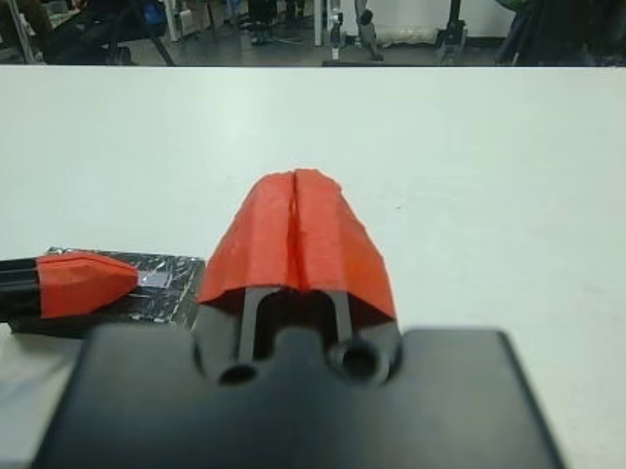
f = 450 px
depth to the point at (287, 125) ... 0.54 m
depth to the point at (124, 218) ... 0.39 m
depth to the point at (223, 154) ... 0.48 m
depth to the point at (500, 29) ... 3.13 m
depth to the point at (0, 459) ... 0.22 m
depth to the point at (95, 89) ... 0.68 m
the point at (460, 319) depth (from camera) ... 0.29 m
distance the point at (500, 29) to the point at (287, 125) ... 3.17 m
